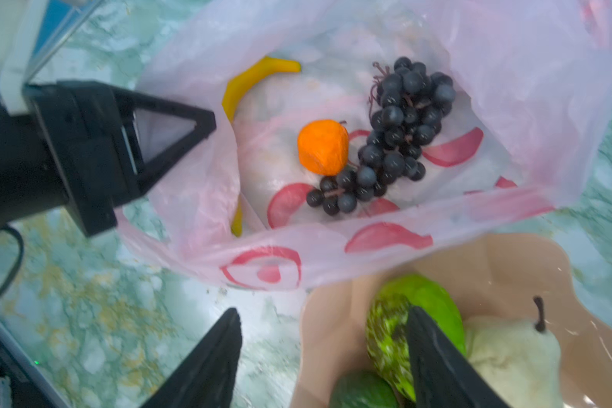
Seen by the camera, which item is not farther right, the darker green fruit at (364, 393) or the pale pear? the darker green fruit
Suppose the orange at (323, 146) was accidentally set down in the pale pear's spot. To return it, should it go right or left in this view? left
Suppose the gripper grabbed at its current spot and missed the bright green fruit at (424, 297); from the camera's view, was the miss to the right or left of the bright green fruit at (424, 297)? left
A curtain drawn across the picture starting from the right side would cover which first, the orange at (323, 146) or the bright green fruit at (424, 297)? the bright green fruit
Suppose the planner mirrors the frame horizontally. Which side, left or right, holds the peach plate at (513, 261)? left
